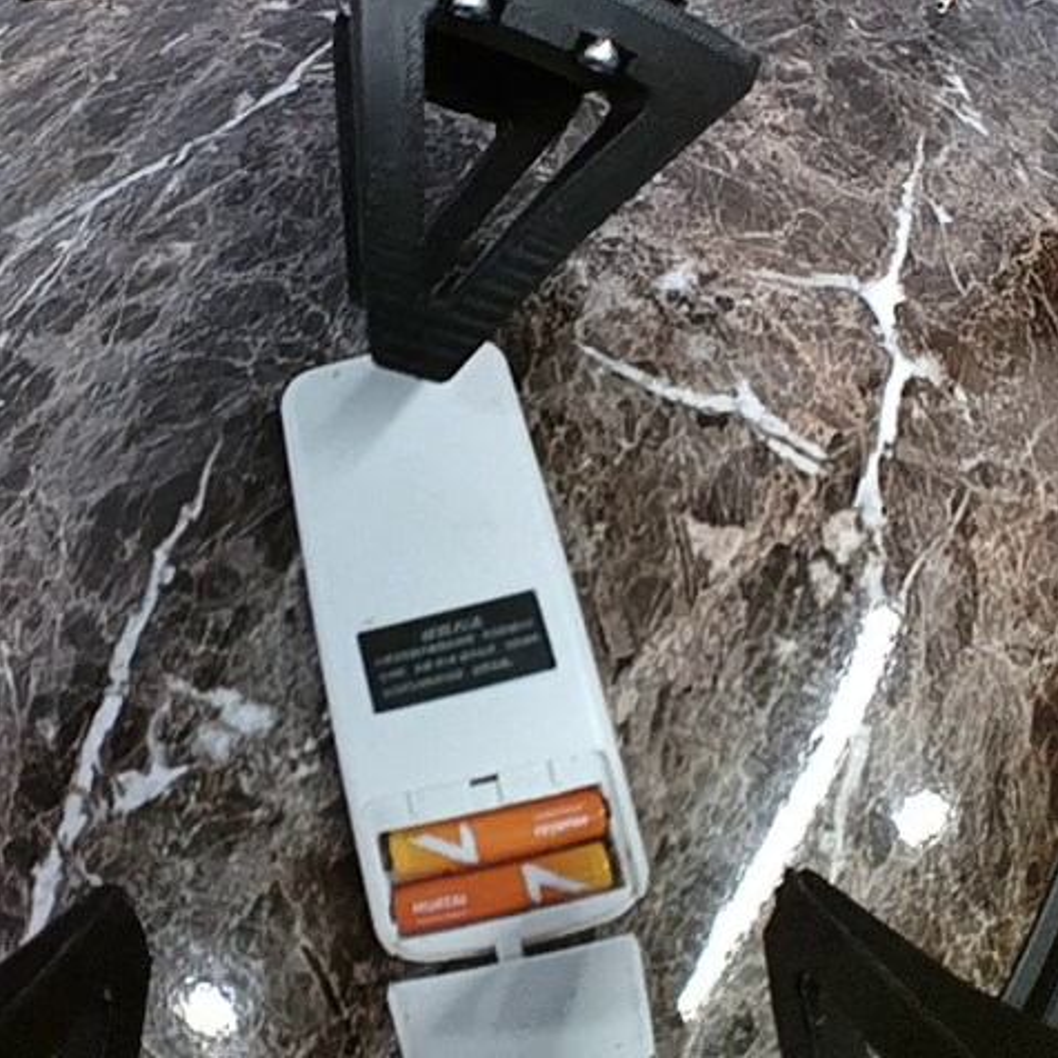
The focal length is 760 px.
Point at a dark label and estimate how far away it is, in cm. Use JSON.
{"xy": [427, 659], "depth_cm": 14.8}
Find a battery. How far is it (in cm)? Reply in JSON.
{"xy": [438, 903], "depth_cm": 13.3}
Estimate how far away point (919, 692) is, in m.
0.156
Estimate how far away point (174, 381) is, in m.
0.198
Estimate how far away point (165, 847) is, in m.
0.153
